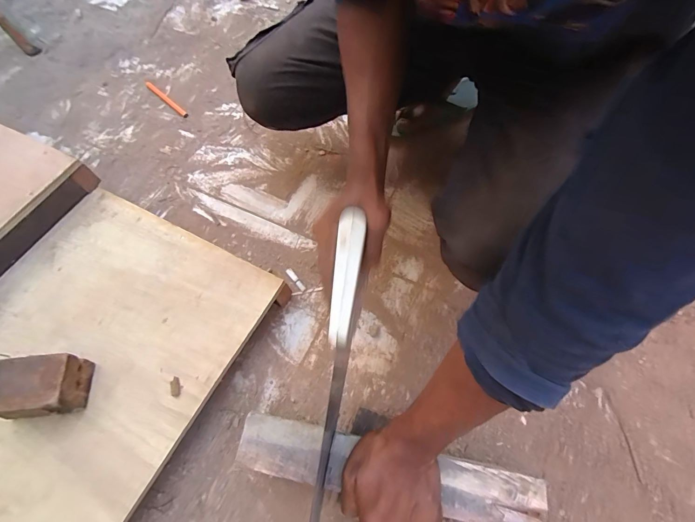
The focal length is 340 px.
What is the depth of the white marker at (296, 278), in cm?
55.5
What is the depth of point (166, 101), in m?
0.755
